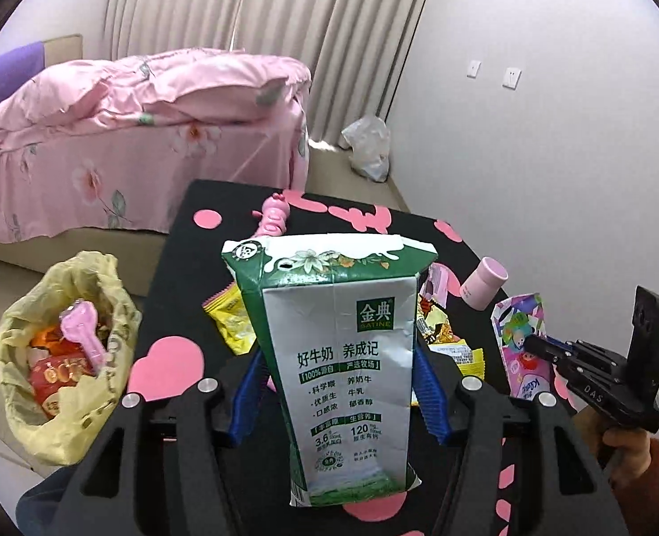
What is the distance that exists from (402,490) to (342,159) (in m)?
2.157

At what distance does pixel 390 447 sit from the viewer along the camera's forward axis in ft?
0.346

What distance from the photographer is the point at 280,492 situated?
0.139 metres

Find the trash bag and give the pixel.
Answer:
(64, 360)

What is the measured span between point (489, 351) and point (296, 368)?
0.318 m

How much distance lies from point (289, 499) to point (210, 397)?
13.8cm

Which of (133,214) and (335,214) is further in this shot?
(133,214)

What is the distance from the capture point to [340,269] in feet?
0.306

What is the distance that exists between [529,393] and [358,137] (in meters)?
1.827

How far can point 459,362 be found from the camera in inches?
8.58

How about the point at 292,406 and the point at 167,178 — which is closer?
the point at 292,406

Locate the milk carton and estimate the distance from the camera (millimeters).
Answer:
[349,374], 97 millimeters

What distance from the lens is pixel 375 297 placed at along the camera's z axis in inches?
3.63

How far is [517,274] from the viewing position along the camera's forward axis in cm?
73.7

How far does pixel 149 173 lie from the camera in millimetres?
463

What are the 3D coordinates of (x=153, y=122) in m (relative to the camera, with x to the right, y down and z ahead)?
(-0.343, -0.280, 0.395)

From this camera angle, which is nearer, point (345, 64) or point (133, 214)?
point (133, 214)

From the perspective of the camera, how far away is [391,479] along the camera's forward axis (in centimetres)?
10.4

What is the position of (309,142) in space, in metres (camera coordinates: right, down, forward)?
(-0.170, -1.055, 2.135)
